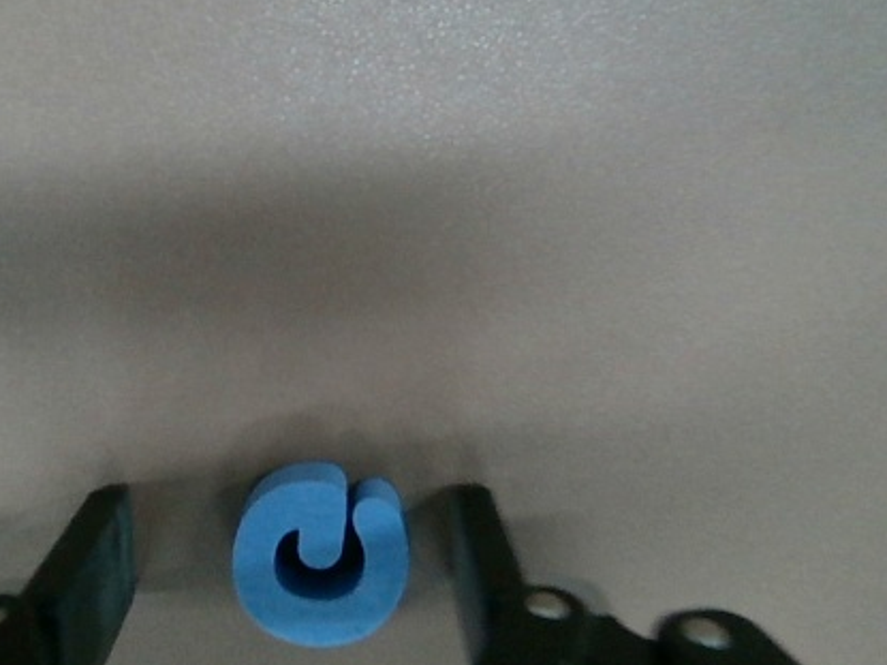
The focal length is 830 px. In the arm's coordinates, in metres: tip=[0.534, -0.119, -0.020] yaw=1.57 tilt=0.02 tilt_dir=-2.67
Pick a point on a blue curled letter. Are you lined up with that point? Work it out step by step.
Blue curled letter: pixel (321, 550)
Spot straight below the gripper: (292, 522)
Error right in the image ~ 0.007 m
Error up in the image ~ 0.007 m (as if seen from straight overhead; perspective puts the point's pixel below the landing spot)
Image right, in the arm's axes = (cos(yaw), sin(yaw)) = (cos(1.57), sin(1.57)) = (0.001, 1.000)
Image up, in the arm's axes = (-sin(yaw), cos(yaw)) = (-1.000, 0.001)
Move = error right * image right + error up * image up = 0.007 * (0.001, 1.000) + 0.007 * (-1.000, 0.001) = (-0.007, 0.007) m
Goal = tip + move = (0.534, -0.119) + (-0.007, 0.007) = (0.527, -0.112) m
Length of the move = sqrt((-0.007)**2 + 0.007**2) = 0.010 m
Lined up (within 0.02 m)? 0.010 < 0.02, so yes
